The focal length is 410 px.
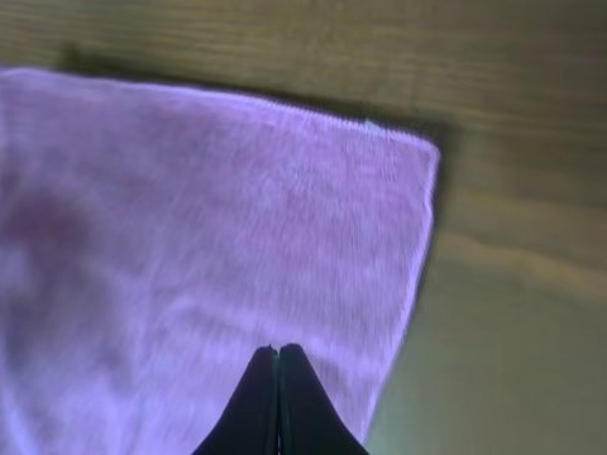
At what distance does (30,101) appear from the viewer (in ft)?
0.935

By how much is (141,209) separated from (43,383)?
0.517ft

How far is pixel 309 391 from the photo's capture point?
7.0 cm

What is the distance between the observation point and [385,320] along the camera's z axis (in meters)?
0.237

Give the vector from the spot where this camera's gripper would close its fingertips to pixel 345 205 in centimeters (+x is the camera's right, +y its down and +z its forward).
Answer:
(3.1, -4.7, 14.5)

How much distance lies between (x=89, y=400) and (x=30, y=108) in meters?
0.218

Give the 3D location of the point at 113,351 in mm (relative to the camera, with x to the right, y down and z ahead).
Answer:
(-134, 88, 278)

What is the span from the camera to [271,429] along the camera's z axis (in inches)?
2.53

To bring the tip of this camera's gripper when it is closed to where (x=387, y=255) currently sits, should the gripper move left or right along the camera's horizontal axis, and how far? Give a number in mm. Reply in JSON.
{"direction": "right", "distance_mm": 54}

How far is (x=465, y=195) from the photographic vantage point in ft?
0.741

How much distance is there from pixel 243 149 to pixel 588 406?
23.1cm

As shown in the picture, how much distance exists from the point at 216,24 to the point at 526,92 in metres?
0.181

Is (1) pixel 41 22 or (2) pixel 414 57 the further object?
(1) pixel 41 22

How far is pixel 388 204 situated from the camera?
0.234 meters

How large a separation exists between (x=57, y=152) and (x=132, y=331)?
0.139 metres

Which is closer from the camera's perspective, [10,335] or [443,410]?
[443,410]

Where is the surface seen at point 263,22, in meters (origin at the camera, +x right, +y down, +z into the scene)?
(-0.024, -0.124, 0.245)

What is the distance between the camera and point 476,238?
22.6 cm

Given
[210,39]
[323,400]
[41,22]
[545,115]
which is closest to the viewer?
[323,400]

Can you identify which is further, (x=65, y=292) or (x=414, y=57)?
(x=65, y=292)

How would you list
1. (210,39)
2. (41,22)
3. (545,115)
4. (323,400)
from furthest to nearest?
(41,22) > (210,39) > (545,115) > (323,400)

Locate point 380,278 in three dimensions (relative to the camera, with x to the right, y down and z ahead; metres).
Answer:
(0.043, 0.029, 0.237)

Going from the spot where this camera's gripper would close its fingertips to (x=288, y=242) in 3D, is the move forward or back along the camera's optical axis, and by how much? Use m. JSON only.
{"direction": "forward", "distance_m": 0.153}

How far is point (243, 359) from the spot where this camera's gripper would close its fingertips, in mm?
172

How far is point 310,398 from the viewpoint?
0.220 ft

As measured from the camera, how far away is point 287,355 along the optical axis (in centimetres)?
8.6

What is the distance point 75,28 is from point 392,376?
1.017 ft
